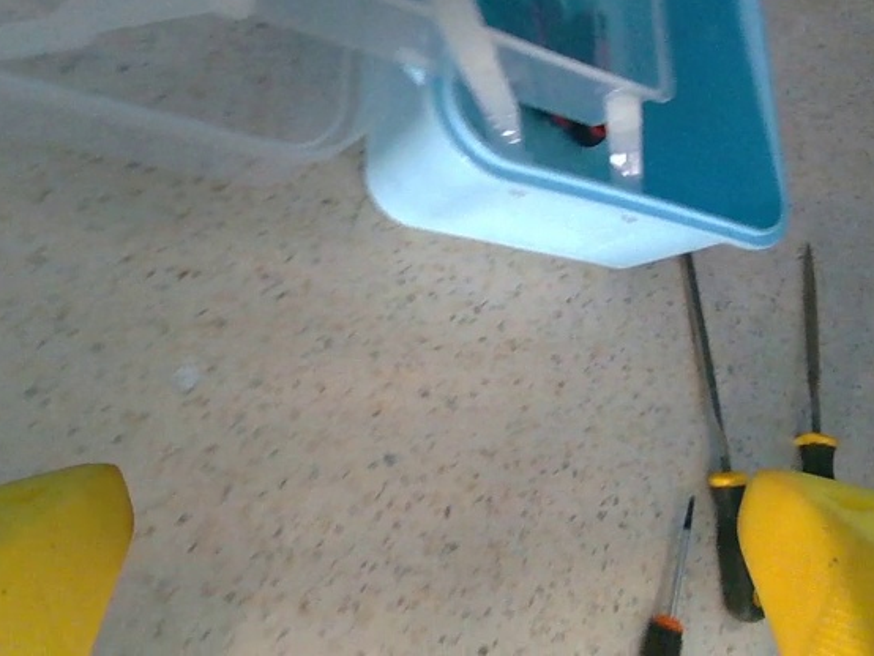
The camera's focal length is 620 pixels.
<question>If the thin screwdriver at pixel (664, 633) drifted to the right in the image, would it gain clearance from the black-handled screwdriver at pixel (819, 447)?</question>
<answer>No</answer>
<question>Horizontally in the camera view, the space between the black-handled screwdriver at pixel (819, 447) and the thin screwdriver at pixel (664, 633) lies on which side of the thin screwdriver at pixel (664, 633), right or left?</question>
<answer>Right</answer>
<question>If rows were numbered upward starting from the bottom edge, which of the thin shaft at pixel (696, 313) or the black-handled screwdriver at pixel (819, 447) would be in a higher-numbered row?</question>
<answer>The thin shaft</answer>
